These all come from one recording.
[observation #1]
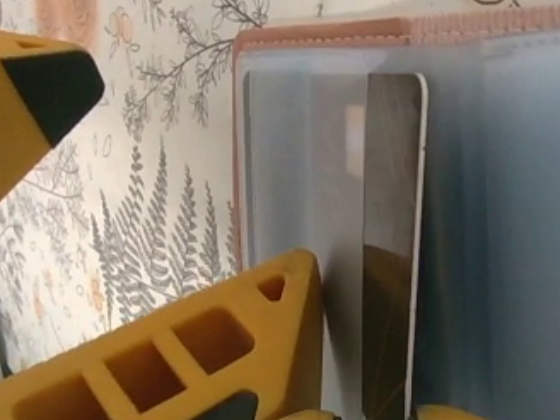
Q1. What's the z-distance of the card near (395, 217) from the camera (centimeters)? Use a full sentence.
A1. The card near (395, 217) is at a depth of 10.1 centimeters.

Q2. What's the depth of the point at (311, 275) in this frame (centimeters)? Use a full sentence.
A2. From where the picture was taken, the point at (311, 275) is about 11.9 centimeters away.

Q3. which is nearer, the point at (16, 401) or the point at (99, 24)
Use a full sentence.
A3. The nearer to the camera, of the point at (16, 401) and the point at (99, 24), is the point at (16, 401).

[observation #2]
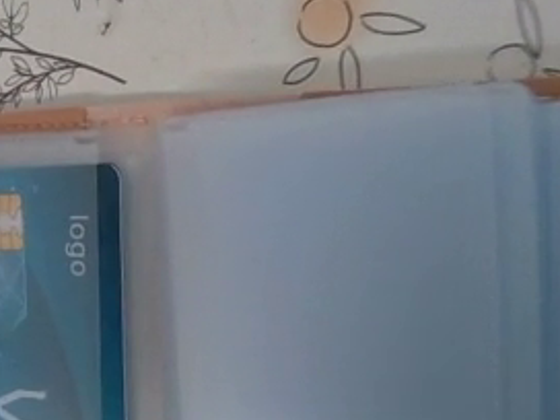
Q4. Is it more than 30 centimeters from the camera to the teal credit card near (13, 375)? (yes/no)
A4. No

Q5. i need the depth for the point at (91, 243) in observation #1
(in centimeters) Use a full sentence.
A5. The camera is separated from the point at (91, 243) in observation #1 by 29.4 centimeters.

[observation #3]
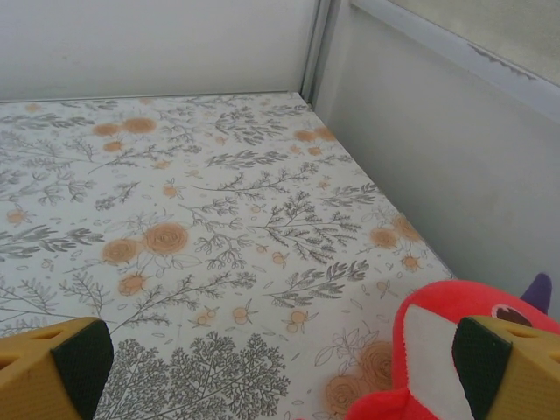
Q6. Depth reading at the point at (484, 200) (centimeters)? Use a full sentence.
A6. The point at (484, 200) sits 42.6 centimeters from the camera.

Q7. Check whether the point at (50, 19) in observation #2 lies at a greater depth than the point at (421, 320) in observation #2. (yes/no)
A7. Yes

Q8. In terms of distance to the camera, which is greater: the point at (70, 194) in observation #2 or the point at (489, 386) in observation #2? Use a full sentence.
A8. Between the point at (70, 194) in observation #2 and the point at (489, 386) in observation #2, the greater distance from the camera belongs to the point at (70, 194) in observation #2.

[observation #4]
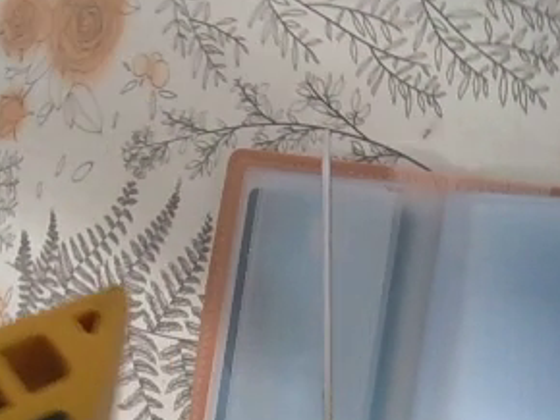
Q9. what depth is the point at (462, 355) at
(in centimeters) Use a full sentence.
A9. Along the camera's viewing axis, the point at (462, 355) is 18.0 centimeters out.

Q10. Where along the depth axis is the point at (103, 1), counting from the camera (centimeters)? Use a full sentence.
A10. Along the camera's viewing axis, the point at (103, 1) is 29.2 centimeters out.

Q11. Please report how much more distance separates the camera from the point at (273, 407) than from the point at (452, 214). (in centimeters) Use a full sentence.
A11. The camera's distance to the point at (273, 407) is greater than its distance to the point at (452, 214) by 2.9 centimeters.

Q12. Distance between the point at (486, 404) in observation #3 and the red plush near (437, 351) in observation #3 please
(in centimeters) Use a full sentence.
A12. The point at (486, 404) in observation #3 and the red plush near (437, 351) in observation #3 are 13.1 centimeters apart.

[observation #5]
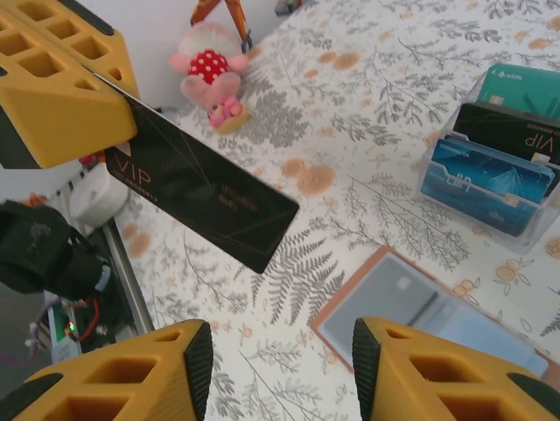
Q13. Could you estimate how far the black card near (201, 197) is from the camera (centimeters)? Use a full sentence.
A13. The black card near (201, 197) appears at a camera distance of 13.3 centimeters.

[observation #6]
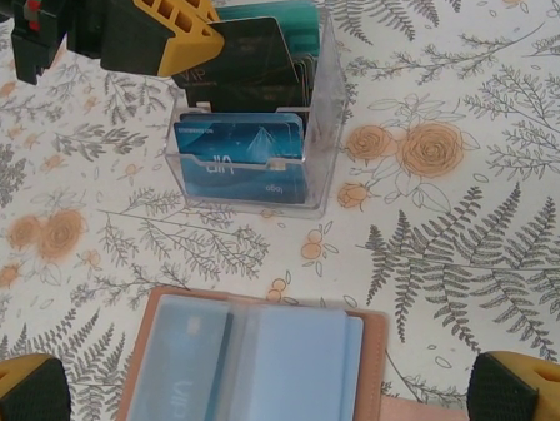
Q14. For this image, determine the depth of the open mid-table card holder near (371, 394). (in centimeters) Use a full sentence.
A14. The open mid-table card holder near (371, 394) is at a depth of 26.5 centimeters.

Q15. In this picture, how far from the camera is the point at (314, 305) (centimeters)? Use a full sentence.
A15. The point at (314, 305) sits 30.0 centimeters from the camera.

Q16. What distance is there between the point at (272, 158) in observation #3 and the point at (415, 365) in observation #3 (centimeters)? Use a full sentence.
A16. The point at (415, 365) in observation #3 lies at a distance from the point at (272, 158) in observation #3 of about 30.3 centimeters.

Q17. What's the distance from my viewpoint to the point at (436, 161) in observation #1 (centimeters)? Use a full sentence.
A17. The point at (436, 161) in observation #1 lies at roughly 10.3 centimeters from the camera.

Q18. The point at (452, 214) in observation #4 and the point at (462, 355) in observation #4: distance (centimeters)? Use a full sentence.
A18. The vector from the point at (452, 214) in observation #4 to the point at (462, 355) in observation #4 has a length of 3.5 centimeters.

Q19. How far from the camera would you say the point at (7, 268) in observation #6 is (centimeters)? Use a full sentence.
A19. The estimated depth of the point at (7, 268) in observation #6 from the camera is 40.2 centimeters.

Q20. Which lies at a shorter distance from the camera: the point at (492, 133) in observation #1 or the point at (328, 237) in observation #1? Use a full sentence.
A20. From the camera's viewpoint, the closer of the point at (492, 133) in observation #1 and the point at (328, 237) in observation #1 is the point at (492, 133) in observation #1.

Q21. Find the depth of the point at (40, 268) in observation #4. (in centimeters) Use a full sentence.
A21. From the lens, the point at (40, 268) in observation #4 is about 30.0 centimeters away.

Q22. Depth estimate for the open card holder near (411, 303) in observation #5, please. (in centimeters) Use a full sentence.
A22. Measured from the camera, the open card holder near (411, 303) in observation #5 is 28.3 centimeters away.

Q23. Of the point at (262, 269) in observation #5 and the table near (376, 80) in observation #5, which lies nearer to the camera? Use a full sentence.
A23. Of the point at (262, 269) in observation #5 and the table near (376, 80) in observation #5, the lower depth value goes to the point at (262, 269) in observation #5.

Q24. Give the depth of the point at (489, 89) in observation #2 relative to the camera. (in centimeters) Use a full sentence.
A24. The point at (489, 89) in observation #2 appears at a camera distance of 12.1 centimeters.

